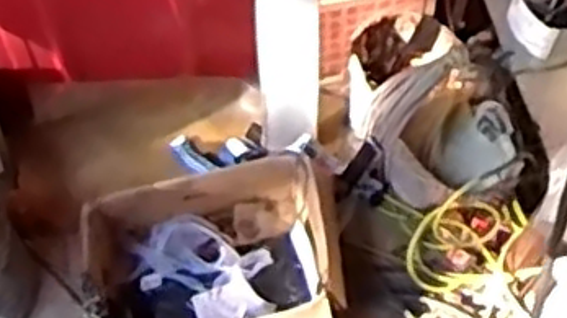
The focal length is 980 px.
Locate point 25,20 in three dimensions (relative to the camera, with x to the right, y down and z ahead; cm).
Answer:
(-45.2, -24.3, 172.2)

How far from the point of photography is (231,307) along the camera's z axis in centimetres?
172.6

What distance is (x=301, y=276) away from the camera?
1761 mm

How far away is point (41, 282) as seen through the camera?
1859 millimetres

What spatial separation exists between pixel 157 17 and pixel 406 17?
0.46m

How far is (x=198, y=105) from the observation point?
6.521ft

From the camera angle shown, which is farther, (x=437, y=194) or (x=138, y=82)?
(x=138, y=82)

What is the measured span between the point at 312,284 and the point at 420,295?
0.684ft

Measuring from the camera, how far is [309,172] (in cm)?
174.9

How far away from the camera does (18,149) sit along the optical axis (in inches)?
73.62

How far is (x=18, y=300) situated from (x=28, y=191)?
0.869ft

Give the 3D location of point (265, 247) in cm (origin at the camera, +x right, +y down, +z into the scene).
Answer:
(-3.3, 16.4, 181.9)

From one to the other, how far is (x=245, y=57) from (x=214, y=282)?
18.70 inches

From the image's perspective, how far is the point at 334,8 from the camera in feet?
5.98

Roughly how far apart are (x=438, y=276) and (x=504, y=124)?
0.32 m

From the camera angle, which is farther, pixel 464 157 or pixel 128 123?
pixel 128 123

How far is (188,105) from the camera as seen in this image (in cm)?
198.2

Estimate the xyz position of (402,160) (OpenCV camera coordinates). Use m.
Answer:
(0.207, 0.003, 1.696)

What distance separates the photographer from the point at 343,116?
6.318 feet

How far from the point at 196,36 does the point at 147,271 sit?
456mm
